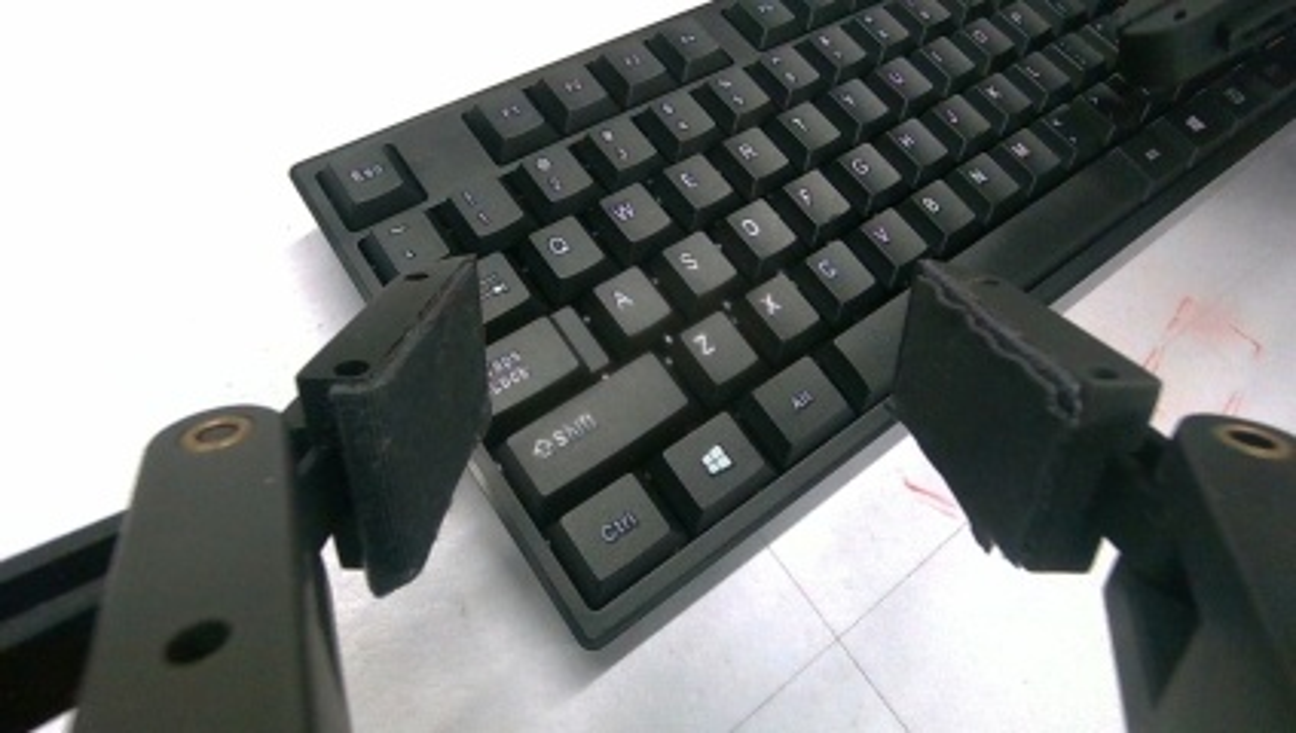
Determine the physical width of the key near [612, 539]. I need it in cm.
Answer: Approximately 2.0 cm.
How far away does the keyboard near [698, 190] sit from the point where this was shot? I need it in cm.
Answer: That's 16.0 cm.
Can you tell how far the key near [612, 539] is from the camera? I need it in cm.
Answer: Roughly 12.4 cm.
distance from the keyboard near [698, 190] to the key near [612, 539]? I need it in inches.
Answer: Close to 3.3 in.
